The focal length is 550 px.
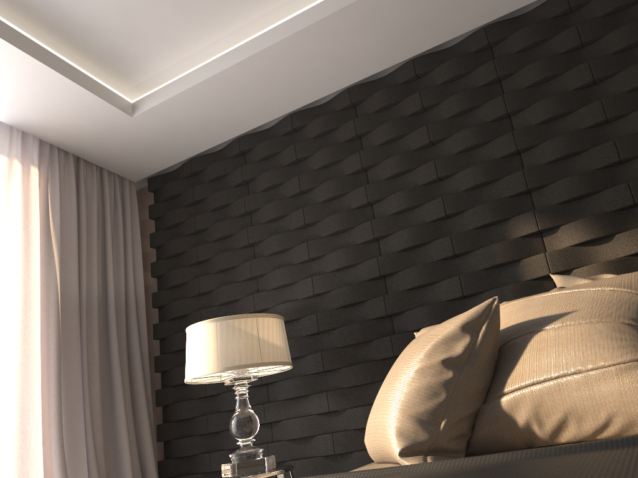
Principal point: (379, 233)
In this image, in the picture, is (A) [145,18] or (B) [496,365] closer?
(B) [496,365]

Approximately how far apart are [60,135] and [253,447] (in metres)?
2.06

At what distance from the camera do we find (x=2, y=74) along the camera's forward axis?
2.53 metres

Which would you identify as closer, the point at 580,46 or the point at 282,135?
the point at 580,46

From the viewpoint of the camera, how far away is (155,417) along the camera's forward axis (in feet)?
11.0

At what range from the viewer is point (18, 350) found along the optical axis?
2.65 metres

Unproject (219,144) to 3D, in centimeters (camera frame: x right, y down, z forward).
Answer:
(-104, -58, 358)

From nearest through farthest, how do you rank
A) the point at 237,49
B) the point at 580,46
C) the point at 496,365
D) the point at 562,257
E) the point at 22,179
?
1. the point at 496,365
2. the point at 562,257
3. the point at 580,46
4. the point at 237,49
5. the point at 22,179

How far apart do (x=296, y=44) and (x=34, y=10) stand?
3.80 feet

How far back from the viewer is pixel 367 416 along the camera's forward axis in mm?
2607

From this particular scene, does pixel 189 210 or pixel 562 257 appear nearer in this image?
pixel 562 257

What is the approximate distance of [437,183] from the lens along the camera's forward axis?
2.74 metres

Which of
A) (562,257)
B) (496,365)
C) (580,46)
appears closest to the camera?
(496,365)

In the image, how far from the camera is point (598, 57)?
249 cm

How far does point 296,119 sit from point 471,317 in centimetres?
212

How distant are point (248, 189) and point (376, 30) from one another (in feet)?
4.10

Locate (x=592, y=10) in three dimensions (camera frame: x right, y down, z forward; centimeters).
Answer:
(99, -103, 253)

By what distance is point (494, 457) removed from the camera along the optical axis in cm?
103

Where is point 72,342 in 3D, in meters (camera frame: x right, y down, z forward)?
(-1.62, 0.57, 2.90)

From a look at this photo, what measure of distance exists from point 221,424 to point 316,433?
62 centimetres

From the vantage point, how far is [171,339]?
10.8 feet

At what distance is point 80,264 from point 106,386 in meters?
0.71

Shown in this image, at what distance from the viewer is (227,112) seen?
3.13m
